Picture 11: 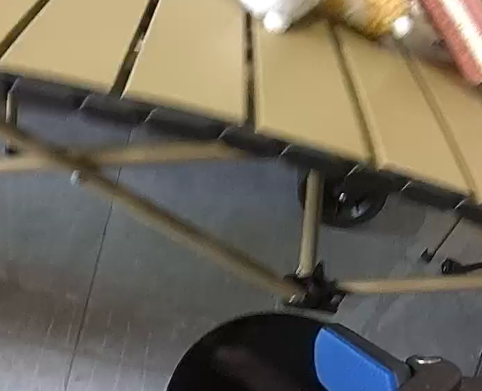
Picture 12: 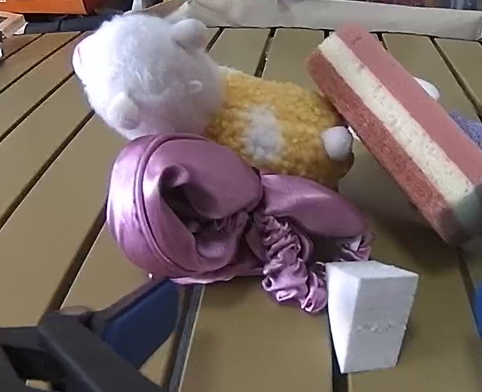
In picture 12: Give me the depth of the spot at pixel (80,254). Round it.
24 cm
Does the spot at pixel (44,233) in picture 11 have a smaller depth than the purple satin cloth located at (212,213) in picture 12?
no
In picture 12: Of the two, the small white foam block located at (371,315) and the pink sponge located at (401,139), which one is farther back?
the pink sponge
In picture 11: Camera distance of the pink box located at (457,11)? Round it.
32 cm
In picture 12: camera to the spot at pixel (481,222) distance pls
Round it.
18 cm
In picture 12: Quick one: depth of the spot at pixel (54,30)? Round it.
62 cm
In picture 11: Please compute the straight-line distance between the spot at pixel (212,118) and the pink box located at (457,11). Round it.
21 cm
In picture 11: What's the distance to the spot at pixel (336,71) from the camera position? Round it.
29 cm
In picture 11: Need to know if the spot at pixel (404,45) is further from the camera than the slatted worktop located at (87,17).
yes
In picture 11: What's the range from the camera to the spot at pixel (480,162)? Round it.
27 cm
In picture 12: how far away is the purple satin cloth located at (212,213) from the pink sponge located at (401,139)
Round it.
8 cm
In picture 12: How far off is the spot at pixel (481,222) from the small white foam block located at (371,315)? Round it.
6 cm
